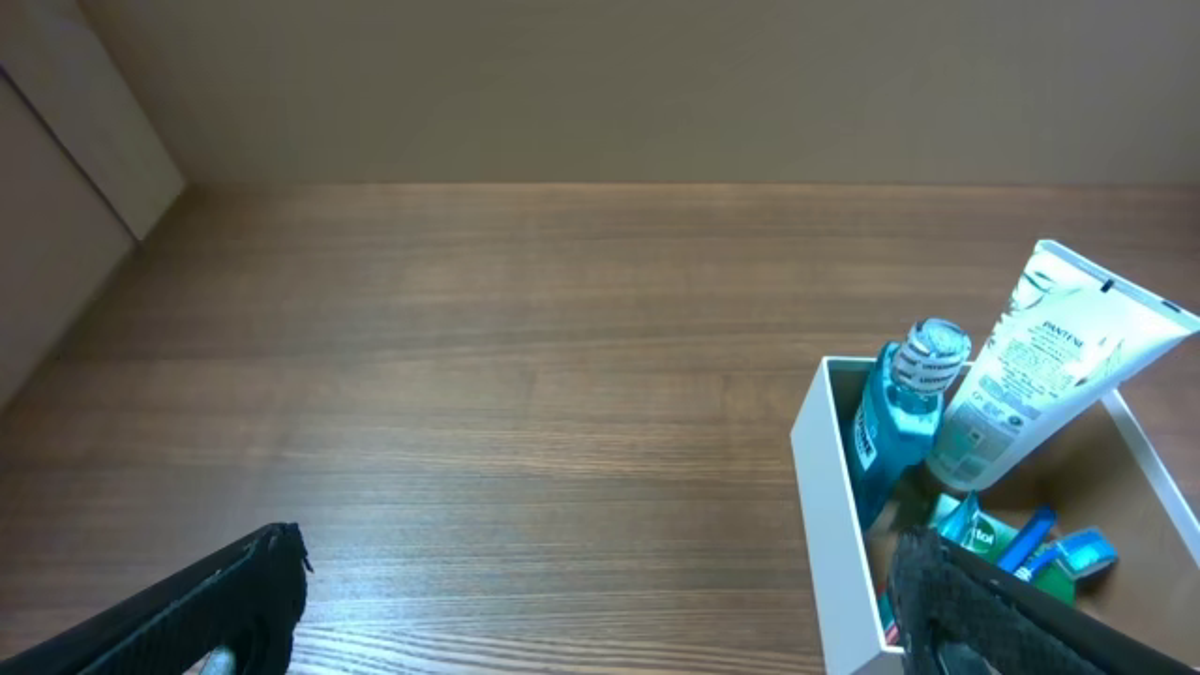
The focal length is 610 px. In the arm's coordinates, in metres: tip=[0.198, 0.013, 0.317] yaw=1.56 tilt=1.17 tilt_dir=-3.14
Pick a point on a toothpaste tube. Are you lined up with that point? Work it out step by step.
Toothpaste tube: at (1084, 327)
Spot straight below the gripper: below the picture
Error right in the picture ~ 0.252 m
Error up in the picture ~ 0.179 m
Picture right, in the arm's axes = (cos(yaw), sin(yaw)) = (cos(1.56), sin(1.56)) = (0.011, 1.000)
Picture up, in the arm's axes = (-sin(yaw), cos(yaw)) = (-1.000, 0.011)
Move = error right * picture right + error up * picture up = 0.252 * (0.011, 1.000) + 0.179 * (-1.000, 0.011) = (-0.176, 0.254) m
Target = tip + move = (0.198, 0.013) + (-0.176, 0.254) = (0.022, 0.267) m
Length of the move = sqrt((-0.176)**2 + 0.254**2) = 0.309 m
Lined up (within 0.02 m)? 0.309 >= 0.02, so no
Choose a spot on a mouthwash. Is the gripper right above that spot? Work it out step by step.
Mouthwash: at (889, 437)
Spot straight below the gripper: below the picture
Error right in the picture ~ 0.162 m
Error up in the picture ~ 0.152 m
Picture right, in the arm's axes = (cos(yaw), sin(yaw)) = (cos(1.56), sin(1.56)) = (0.011, 1.000)
Picture up, in the arm's axes = (-sin(yaw), cos(yaw)) = (-1.000, 0.011)
Move = error right * picture right + error up * picture up = 0.162 * (0.011, 1.000) + 0.152 * (-1.000, 0.011) = (-0.150, 0.164) m
Target = tip + move = (0.198, 0.013) + (-0.150, 0.164) = (0.048, 0.177) m
Length of the move = sqrt((-0.150)**2 + 0.164**2) = 0.222 m
Lined up (within 0.02 m)? 0.222 >= 0.02, so no
